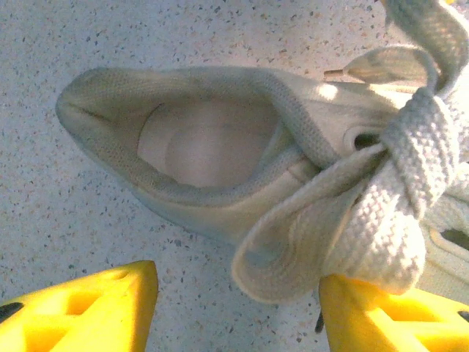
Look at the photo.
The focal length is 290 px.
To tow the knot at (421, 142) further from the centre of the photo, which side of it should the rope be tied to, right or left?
right
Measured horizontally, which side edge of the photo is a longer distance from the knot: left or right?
left
